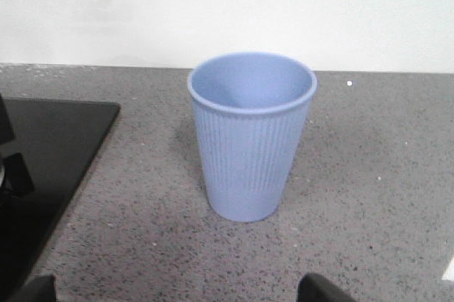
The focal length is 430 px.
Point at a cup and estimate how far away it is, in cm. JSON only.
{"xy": [250, 95], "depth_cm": 31.6}
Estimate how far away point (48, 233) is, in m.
0.322
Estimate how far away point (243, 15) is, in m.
0.475
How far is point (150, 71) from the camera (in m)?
0.526
